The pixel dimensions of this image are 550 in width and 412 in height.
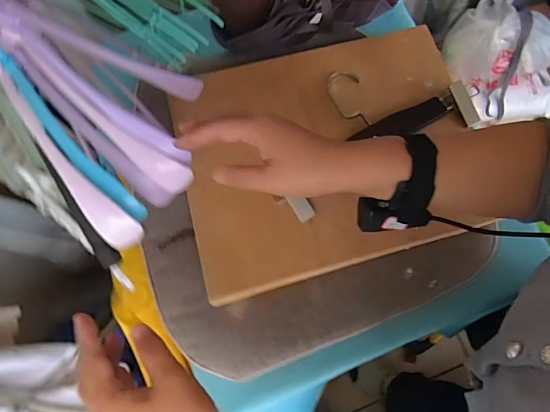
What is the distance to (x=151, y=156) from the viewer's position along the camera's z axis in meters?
0.432

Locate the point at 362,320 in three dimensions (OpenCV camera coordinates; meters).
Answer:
(0.110, 0.139, 0.500)

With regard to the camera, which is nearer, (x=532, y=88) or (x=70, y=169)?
(x=70, y=169)

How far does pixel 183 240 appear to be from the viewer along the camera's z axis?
0.539 meters

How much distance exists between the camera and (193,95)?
0.517 m

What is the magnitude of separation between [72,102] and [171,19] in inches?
5.87

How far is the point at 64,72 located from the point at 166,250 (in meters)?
0.229

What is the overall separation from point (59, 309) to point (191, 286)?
23.76 inches

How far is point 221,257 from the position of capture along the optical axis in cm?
48.4

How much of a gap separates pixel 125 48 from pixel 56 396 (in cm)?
52.0

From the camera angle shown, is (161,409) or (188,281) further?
(188,281)

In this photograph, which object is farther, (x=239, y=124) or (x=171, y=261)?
(x=171, y=261)

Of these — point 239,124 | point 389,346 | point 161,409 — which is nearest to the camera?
point 161,409

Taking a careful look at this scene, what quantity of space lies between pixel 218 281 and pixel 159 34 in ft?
0.974

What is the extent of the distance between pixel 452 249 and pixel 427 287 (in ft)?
0.188

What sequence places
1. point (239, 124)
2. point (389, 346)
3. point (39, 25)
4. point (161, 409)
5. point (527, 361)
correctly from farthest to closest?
point (389, 346), point (39, 25), point (239, 124), point (161, 409), point (527, 361)

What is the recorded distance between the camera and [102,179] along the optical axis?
1.381 ft

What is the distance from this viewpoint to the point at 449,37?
3.458 ft

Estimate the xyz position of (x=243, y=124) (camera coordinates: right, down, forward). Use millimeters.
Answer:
(-25, -71, 358)

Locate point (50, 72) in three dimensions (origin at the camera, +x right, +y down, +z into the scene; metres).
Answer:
(-0.222, -0.135, 0.435)

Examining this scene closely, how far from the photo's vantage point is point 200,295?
1.708ft

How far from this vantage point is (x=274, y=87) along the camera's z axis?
533mm

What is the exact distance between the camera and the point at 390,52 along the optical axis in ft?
1.808
